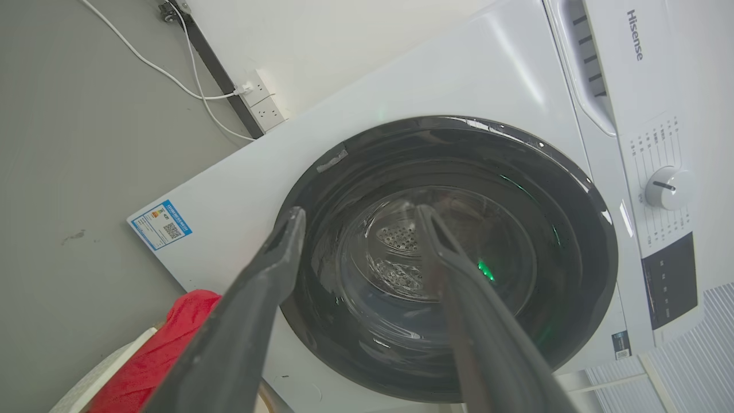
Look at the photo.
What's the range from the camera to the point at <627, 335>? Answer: 46.3 centimeters.
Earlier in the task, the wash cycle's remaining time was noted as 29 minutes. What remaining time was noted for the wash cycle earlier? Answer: The remaining time noted was 29 minutes.
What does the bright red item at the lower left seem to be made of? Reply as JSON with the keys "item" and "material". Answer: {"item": "bright red item", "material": "fabric"}
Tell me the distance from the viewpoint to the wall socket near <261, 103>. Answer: 105.1 centimeters.
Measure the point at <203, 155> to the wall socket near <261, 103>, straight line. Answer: 33.3 centimeters.
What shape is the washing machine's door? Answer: Round
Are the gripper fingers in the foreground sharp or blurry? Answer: Blurry
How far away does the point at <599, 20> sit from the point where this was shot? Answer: 30.4 centimeters.
